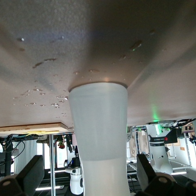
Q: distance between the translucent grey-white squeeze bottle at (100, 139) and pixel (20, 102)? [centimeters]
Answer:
13 centimeters
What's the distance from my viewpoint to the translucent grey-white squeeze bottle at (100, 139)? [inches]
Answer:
6 inches
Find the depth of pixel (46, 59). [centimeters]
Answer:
11 centimeters
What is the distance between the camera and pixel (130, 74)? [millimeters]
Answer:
148 millimeters
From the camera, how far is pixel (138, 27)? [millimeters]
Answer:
82 millimeters
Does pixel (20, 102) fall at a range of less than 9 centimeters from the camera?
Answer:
Nope
